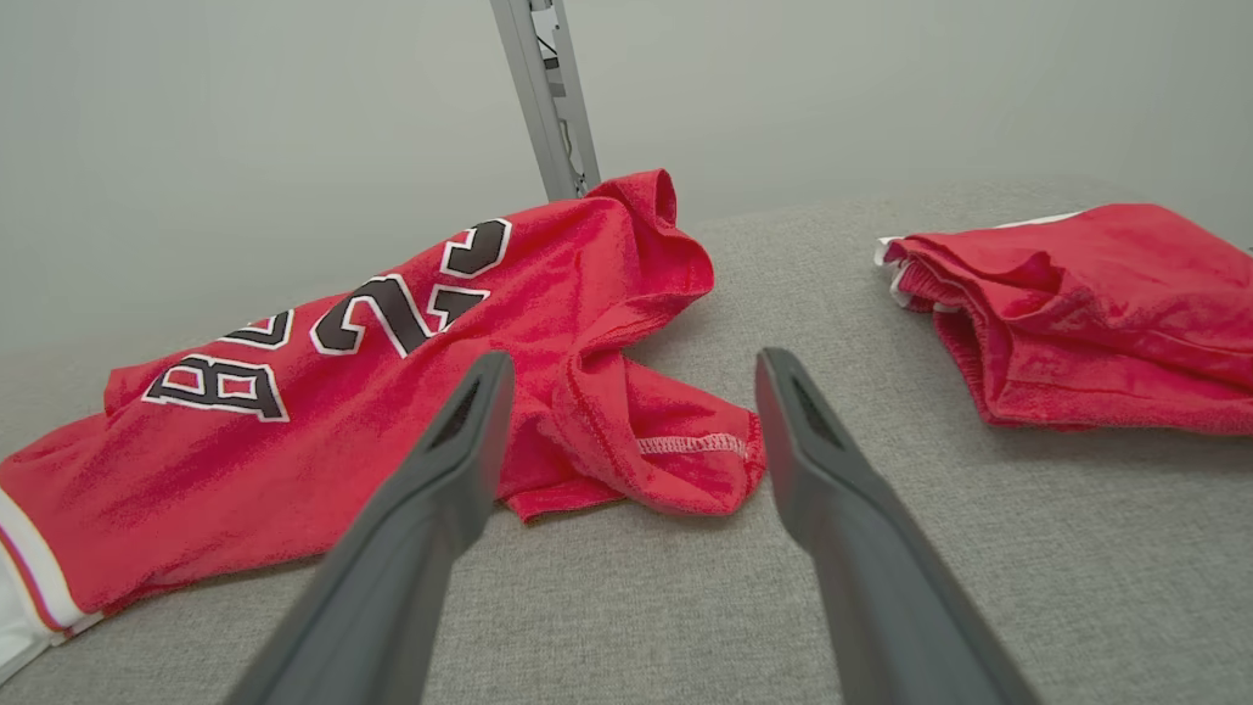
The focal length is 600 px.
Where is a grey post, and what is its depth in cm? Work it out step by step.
Pixel: (529, 11)
Edge pixels: (494, 16), (562, 1)
Span in the image = sqrt((562 - 494)^2 + (16 - 1)^2) = 70 px
Actual span: about 7.1 cm
Depth = focal length * actual span / span in the image = 600 * 7.1 / 70 = 60.9 cm
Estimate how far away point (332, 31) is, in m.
0.62
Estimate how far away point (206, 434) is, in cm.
24.0
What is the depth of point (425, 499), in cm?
7.4
